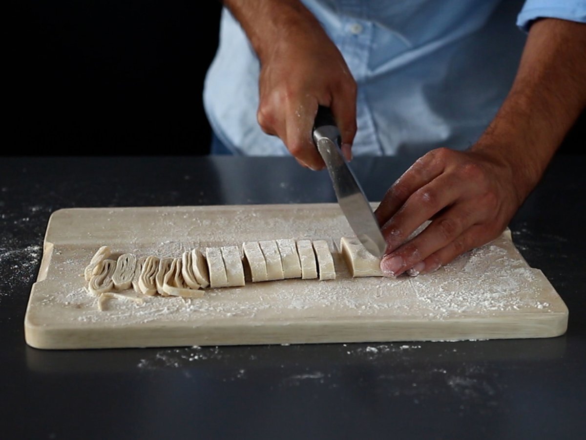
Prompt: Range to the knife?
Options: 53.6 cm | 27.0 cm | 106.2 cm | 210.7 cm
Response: 106.2 cm

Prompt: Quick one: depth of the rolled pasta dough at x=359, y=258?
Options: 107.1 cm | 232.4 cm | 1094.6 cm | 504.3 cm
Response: 107.1 cm

